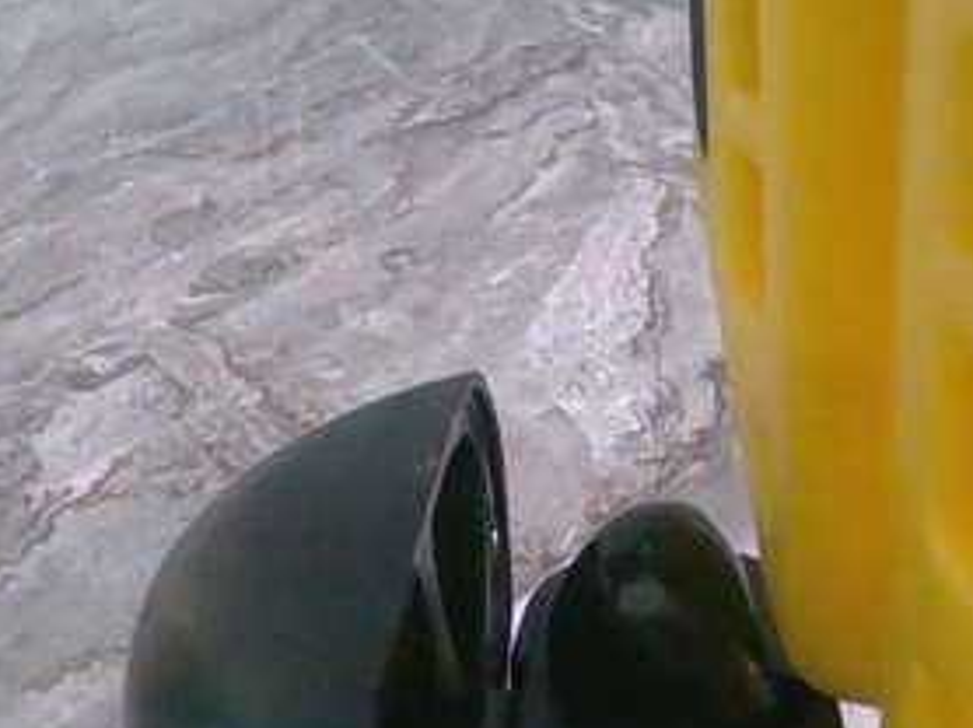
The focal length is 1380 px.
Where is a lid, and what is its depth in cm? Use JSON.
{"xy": [323, 635], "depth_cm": 6.3}
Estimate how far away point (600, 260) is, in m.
0.477
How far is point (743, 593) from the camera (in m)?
0.088
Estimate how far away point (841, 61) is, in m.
0.067
